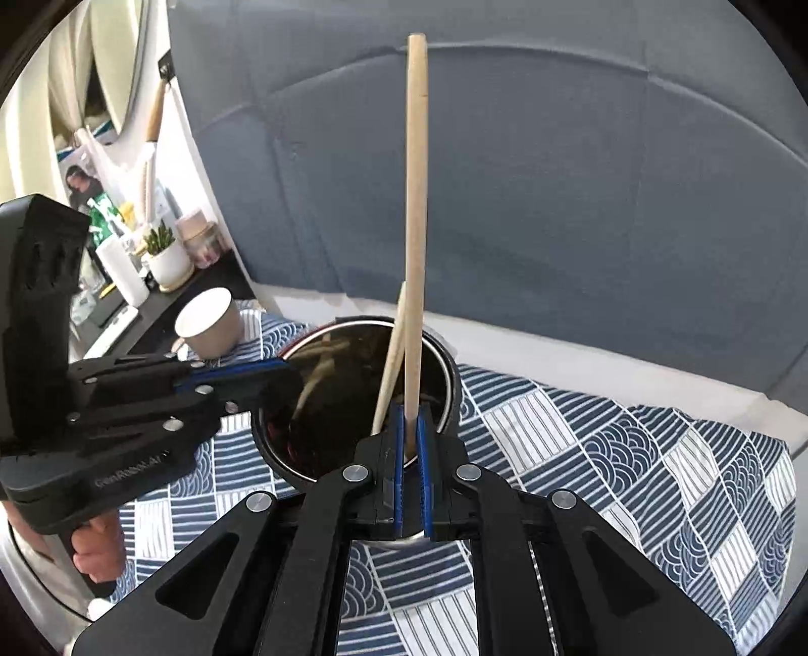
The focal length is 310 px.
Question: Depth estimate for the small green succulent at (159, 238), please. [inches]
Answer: About 15.7 in

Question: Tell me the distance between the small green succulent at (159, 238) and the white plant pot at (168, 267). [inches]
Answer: About 2.2 in

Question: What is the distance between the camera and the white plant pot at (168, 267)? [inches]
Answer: About 16.5 in

